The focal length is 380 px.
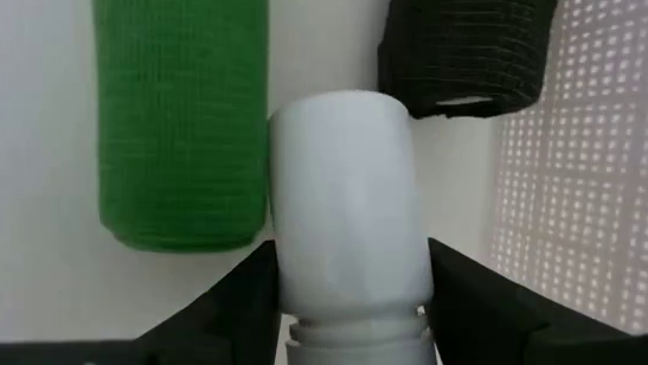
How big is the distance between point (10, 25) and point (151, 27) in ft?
0.173

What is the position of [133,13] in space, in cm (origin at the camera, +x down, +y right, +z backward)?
(-3.1, -3.5, -6.9)

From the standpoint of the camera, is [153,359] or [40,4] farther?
[40,4]

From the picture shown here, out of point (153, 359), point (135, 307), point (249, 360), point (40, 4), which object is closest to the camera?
point (153, 359)

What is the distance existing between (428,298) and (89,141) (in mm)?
97

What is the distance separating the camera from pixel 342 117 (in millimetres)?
86

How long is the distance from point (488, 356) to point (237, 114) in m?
0.067

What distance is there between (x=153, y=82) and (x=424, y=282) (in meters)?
0.069

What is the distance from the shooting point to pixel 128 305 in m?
0.114

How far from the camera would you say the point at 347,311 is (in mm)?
77

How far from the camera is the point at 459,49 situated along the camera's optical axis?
0.116m

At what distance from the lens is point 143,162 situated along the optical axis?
0.241 feet

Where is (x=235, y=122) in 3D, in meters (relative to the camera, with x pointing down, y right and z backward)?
(-0.012, -0.018, -0.078)

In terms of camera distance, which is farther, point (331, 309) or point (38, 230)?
point (38, 230)

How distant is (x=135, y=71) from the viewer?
2.79 inches

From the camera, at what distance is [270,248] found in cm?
9.9

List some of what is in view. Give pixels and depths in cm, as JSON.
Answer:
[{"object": "white bottle", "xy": [346, 205], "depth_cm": 8.2}, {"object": "green roll", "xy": [179, 109], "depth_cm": 7.3}]

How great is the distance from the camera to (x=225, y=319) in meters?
0.063
